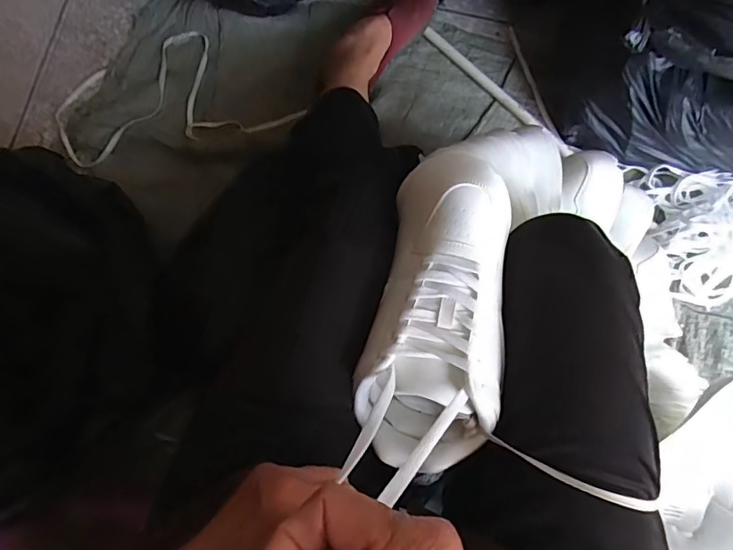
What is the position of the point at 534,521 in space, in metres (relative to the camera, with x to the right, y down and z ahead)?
(0.111, 0.163, 0.331)

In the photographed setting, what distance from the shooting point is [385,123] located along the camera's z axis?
90.3 centimetres

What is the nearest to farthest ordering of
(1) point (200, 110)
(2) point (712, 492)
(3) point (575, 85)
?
(2) point (712, 492) → (3) point (575, 85) → (1) point (200, 110)

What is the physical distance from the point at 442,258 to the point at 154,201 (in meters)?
0.670

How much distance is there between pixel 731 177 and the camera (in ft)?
2.666

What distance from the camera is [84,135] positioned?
111.1 centimetres

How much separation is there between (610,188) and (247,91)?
0.725 meters

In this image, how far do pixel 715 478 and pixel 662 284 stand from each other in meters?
0.242

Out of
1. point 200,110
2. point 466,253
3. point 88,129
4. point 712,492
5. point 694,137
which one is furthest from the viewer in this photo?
point 88,129

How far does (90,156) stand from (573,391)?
109.6 cm

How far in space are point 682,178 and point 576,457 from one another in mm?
660

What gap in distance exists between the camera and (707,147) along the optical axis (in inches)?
27.62

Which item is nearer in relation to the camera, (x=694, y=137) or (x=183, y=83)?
(x=694, y=137)

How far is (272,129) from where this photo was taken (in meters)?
0.856

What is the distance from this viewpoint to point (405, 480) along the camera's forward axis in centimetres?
28.7

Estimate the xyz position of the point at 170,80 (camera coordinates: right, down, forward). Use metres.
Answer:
(-0.392, -0.389, 1.016)

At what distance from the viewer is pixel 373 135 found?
70.4cm

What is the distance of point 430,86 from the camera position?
90.6cm

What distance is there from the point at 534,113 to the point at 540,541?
2.386ft

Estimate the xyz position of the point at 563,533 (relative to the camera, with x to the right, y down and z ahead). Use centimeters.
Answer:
(12.9, 16.9, 32.5)

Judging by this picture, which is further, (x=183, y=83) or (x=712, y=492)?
(x=183, y=83)

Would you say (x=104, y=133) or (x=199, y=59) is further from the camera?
(x=104, y=133)

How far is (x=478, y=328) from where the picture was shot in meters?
0.374
